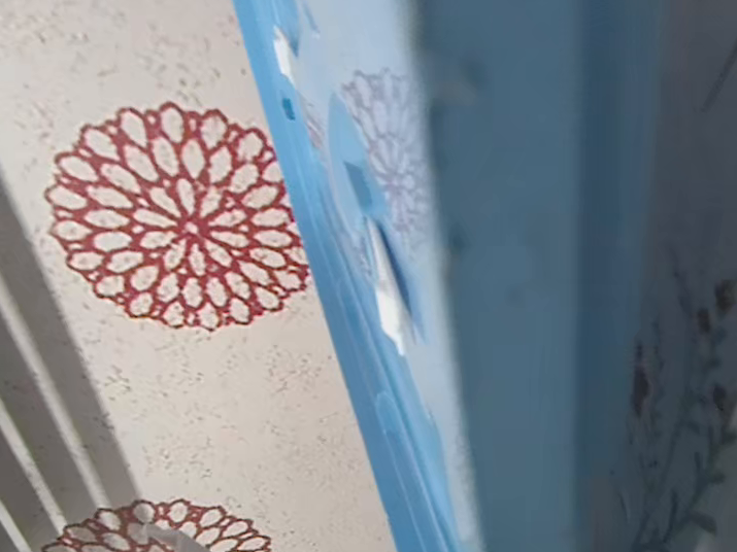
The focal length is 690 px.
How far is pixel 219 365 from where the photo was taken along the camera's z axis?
604 millimetres

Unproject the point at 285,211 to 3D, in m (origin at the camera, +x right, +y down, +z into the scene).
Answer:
(-0.052, -0.042, 0.531)

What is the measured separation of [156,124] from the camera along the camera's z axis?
493 mm

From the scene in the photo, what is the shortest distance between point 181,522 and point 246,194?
1.105ft

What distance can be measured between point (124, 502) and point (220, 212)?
0.968ft

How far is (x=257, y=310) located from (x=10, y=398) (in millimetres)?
189

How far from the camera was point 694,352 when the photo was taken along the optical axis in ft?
0.305

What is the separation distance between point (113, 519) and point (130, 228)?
0.958 feet

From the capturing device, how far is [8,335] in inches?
22.55

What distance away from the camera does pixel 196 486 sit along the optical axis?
680 millimetres

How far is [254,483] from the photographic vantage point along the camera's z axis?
2.243ft

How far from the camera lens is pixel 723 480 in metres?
0.086

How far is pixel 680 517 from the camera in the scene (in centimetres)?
10.3

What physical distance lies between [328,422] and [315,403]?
0.025 m

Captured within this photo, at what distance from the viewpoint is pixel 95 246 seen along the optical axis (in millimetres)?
539

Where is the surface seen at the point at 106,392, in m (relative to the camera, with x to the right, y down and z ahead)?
(-0.194, 0.088, 0.611)

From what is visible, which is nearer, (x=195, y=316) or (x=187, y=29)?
(x=187, y=29)

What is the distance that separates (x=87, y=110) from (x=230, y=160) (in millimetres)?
82

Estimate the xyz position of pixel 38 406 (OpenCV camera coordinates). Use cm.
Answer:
(-24.0, 9.7, 61.2)
